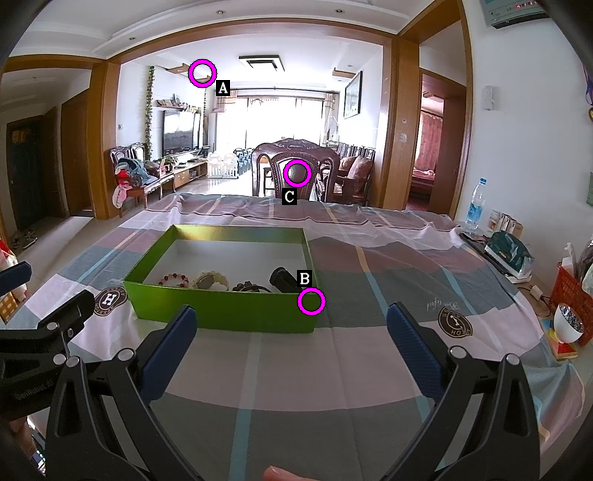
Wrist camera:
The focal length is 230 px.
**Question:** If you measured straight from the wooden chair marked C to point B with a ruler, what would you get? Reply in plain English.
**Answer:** Best guess: 93.9cm.

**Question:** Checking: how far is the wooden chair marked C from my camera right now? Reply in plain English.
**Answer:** Maybe 112.1cm.

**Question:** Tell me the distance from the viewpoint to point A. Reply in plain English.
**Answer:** I'd estimate 360.5cm.

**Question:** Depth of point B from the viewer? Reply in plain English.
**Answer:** The depth is 27.9cm.

